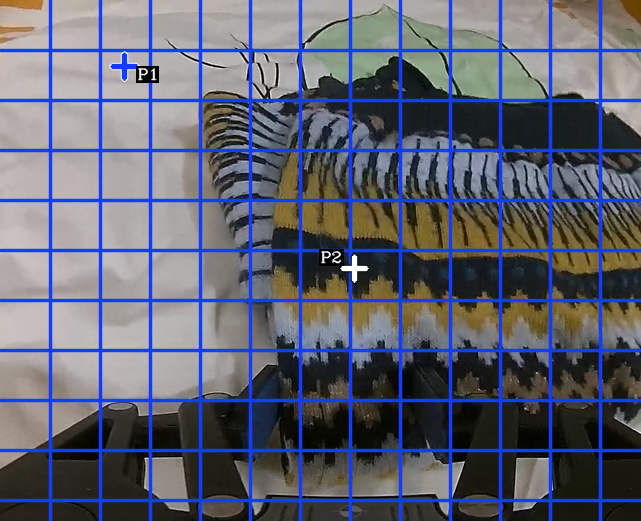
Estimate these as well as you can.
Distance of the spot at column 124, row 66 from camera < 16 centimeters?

no

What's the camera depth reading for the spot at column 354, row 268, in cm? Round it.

16 centimeters

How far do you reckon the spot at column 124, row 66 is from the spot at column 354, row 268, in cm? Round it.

26 centimeters

